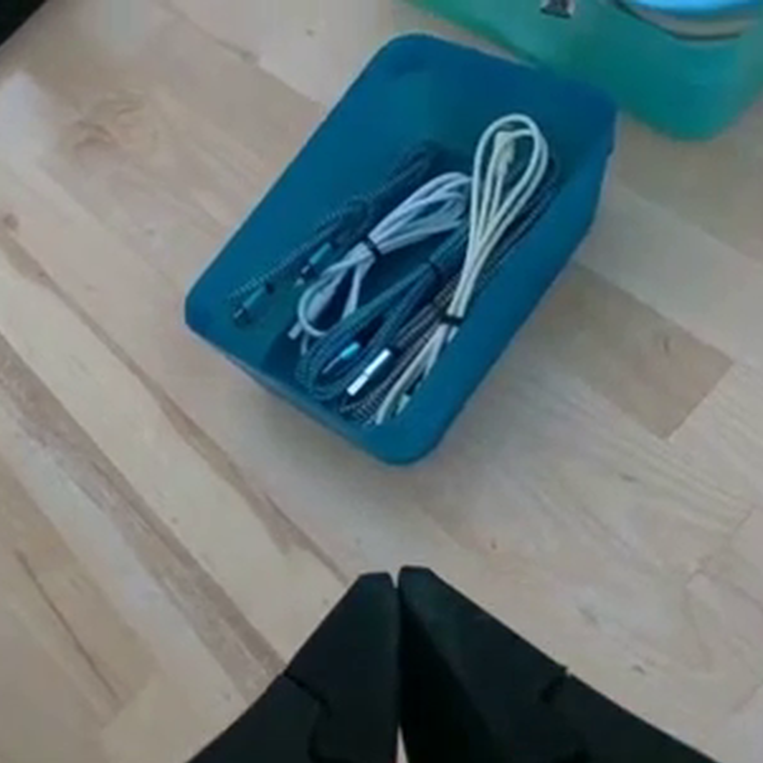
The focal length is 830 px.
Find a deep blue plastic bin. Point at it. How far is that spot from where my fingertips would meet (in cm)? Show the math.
Where the fingertips would meet: pixel (386, 600), depth ≈ 10.9 cm
Deep blue plastic bin: pixel (434, 89), depth ≈ 42.7 cm
Ahead = object depth - fingertip depth = 42.7 - 10.9 = 31.8 cm
Right of the fingertips ≈ 5.6 cm
Down from the fingertips ≈ -21.1 cm
Straight-line distance = √(ahead² + right² + down²) = √(31.8² + 5.6² + (-21.1)²) = 38.6 cm
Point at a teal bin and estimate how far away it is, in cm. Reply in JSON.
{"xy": [680, 79], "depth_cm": 38.2}
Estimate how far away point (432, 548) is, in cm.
37.7
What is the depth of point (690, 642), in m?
0.329
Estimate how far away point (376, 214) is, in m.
0.430
